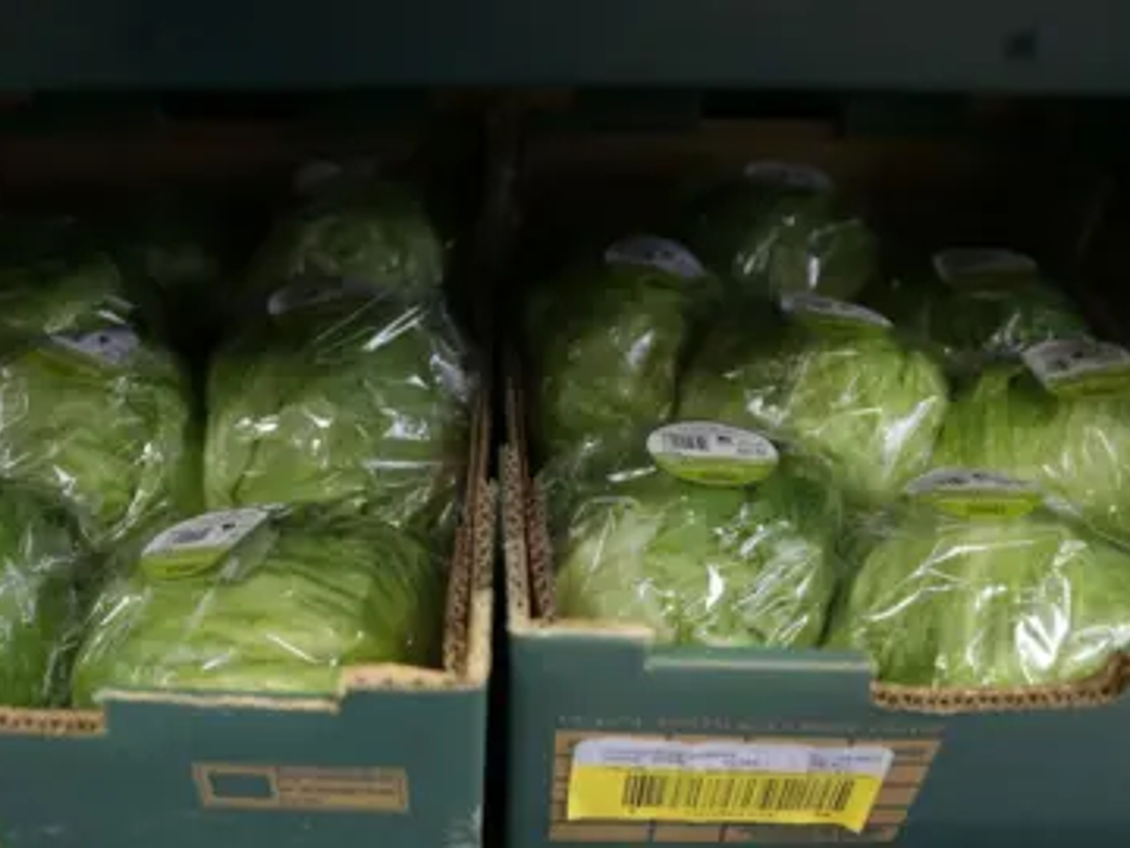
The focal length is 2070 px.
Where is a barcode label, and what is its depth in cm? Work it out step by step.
Location: (726, 783)
Edges: (572, 780), (880, 783)
Apparent span = sqrt((880 - 572)^2 + (783 - 780)^2) = 308 px
Actual span ≈ 13.6 cm
Distance from the camera = focal length * actual span / apparent span = 2070 * 13.6 / 308 = 91.4 cm
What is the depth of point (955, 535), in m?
0.961
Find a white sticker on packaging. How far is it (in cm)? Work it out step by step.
Location: (732, 758)
Edges: (575, 752), (893, 761)
Apparent span = sqrt((893 - 575)^2 + (761 - 752)^2) = 318 px
Actual span ≈ 13.9 cm
Distance from the camera = focal length * actual span / apparent span = 2070 * 13.9 / 318 = 90.5 cm
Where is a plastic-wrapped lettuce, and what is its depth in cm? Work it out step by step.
Location: (262, 604)
Edges: (89, 626), (441, 579)
Apparent span = sqrt((441 - 89)^2 + (626 - 579)^2) = 355 px
Actual span ≈ 16.0 cm
Distance from the camera = focal length * actual span / apparent span = 2070 * 16.0 / 355 = 93.3 cm
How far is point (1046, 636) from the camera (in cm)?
92.3
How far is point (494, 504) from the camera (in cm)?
98.6
